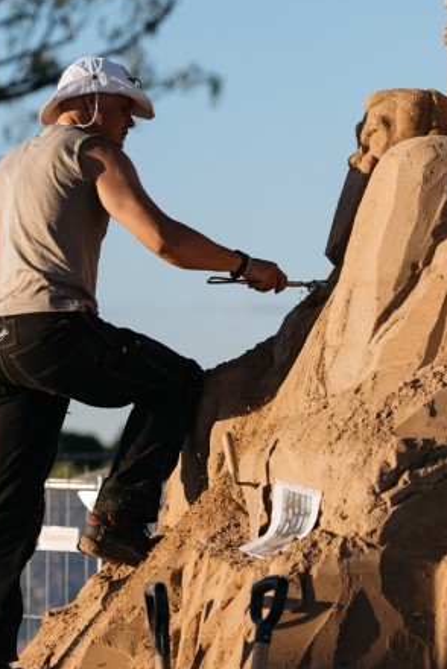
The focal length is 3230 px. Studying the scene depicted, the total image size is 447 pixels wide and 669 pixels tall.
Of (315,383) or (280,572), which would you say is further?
(315,383)

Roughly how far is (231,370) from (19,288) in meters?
1.23

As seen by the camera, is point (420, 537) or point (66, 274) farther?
point (66, 274)

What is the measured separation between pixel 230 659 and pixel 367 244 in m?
1.81

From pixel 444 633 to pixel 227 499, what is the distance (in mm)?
2133

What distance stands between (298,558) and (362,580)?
21 cm

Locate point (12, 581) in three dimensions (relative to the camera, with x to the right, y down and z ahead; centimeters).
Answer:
(-67, 78, 1027)

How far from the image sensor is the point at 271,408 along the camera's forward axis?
10.7m

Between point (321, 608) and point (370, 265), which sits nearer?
point (321, 608)

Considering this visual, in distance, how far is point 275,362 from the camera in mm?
11075

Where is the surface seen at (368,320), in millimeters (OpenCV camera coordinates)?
(439, -44, 9782)

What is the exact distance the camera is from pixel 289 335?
11.1m

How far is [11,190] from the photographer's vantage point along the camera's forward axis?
1019 centimetres

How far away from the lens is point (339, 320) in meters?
10.0

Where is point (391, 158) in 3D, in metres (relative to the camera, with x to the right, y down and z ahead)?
(0.52, -0.54, 9.95)

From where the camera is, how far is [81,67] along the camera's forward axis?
10.3 metres

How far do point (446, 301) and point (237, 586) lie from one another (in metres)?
1.13

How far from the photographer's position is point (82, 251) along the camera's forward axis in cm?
1005

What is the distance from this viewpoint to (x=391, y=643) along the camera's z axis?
826 cm

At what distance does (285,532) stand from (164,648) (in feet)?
2.86

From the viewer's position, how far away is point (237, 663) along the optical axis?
27.7 ft
